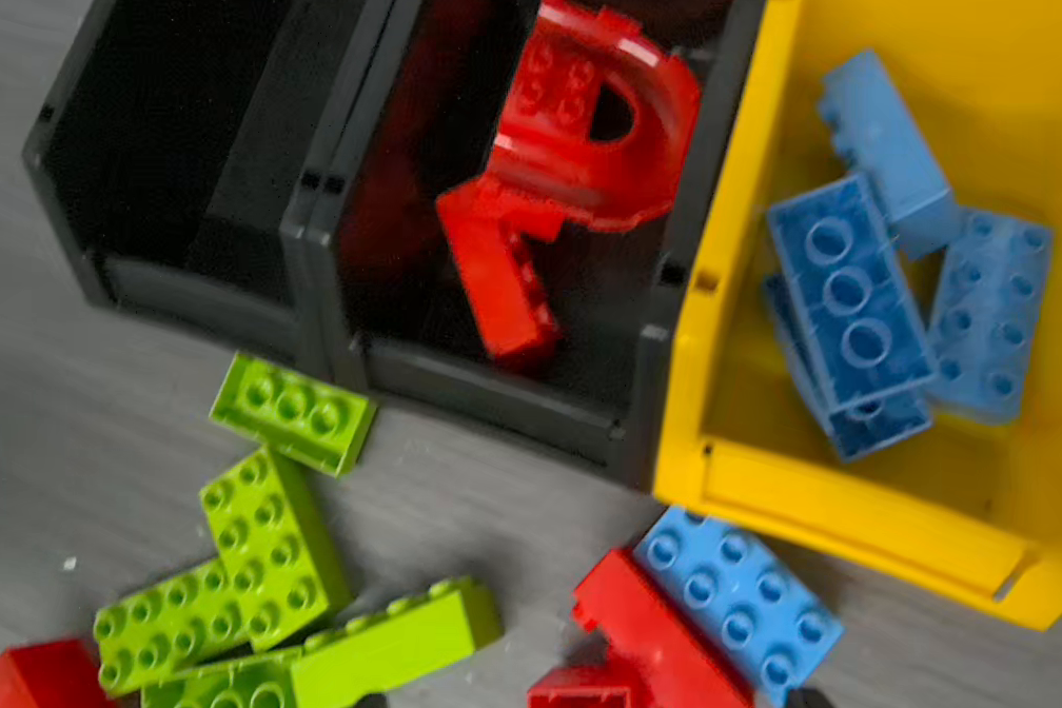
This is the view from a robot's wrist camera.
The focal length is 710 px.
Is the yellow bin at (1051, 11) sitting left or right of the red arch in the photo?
right
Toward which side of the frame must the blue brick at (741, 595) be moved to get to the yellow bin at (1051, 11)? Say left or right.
right
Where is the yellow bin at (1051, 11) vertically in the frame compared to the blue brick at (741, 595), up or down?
up
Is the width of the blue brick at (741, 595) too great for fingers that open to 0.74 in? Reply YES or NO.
YES
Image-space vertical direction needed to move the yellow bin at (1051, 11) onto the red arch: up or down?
down
